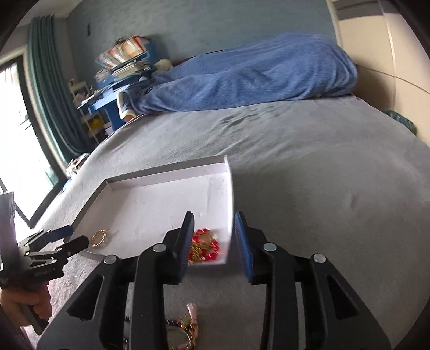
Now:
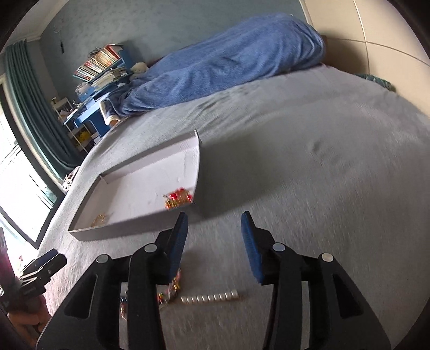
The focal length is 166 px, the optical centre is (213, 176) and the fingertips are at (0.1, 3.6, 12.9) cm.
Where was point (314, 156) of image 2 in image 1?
[352, 212]
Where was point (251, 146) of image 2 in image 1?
[286, 185]
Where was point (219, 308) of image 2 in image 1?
out of view
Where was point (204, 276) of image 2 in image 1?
[223, 336]
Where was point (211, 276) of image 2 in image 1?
[231, 337]
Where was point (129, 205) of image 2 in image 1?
[137, 228]
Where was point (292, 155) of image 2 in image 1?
[330, 206]
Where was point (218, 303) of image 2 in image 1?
out of view
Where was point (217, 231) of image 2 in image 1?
[244, 290]
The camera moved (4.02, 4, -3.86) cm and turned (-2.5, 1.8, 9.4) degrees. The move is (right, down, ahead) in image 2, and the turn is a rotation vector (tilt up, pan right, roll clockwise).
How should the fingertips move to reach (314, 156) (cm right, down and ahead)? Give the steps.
Match in image 1: (352, 212)
Lens distortion: too large to triangulate
Depth ≈ 20.6 cm
Right of the camera ≈ 14.7 cm
Down from the camera ≈ -2.8 cm
Offset = (right, down, depth) - fingertips = (14.7, -2.8, 20.6) - (0.1, 3.6, 12.9) = (14.6, -6.4, 7.7) cm
Between the fingers? no
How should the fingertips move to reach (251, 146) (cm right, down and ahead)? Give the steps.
Match in image 1: (286, 185)
Lens distortion: too large to triangulate
Depth ≈ 28.1 cm
Right of the camera ≈ 6.7 cm
Down from the camera ≈ -5.2 cm
Offset = (right, down, depth) - fingertips = (6.7, -5.2, 28.1) - (0.1, 3.6, 12.9) = (6.6, -8.8, 15.2) cm
Between the fingers? no
